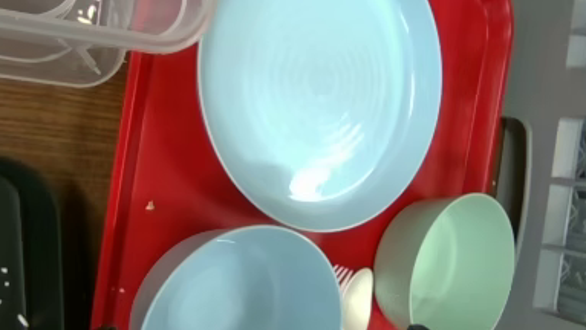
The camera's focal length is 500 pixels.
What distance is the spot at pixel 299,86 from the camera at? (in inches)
11.9 inches

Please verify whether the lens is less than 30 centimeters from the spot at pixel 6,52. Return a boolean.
True

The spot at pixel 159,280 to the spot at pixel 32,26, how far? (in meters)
0.141 meters

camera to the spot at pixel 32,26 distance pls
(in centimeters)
12.9 centimeters

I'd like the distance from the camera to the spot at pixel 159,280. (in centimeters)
23.5 centimeters

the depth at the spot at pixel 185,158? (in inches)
10.5 inches

